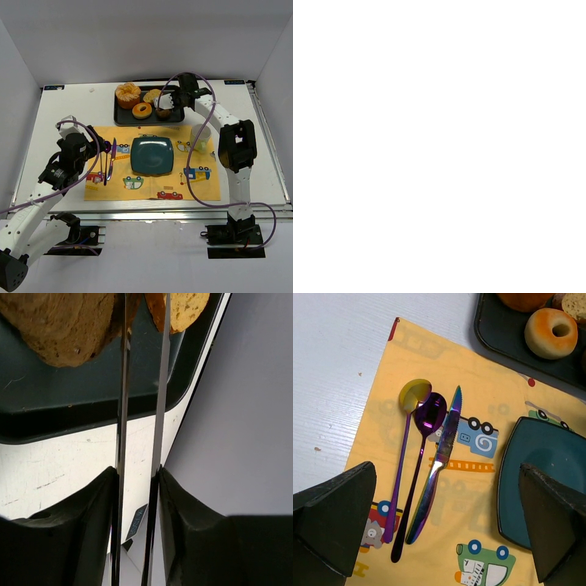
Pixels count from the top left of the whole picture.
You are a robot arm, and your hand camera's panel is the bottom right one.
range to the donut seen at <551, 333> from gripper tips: 35.5cm
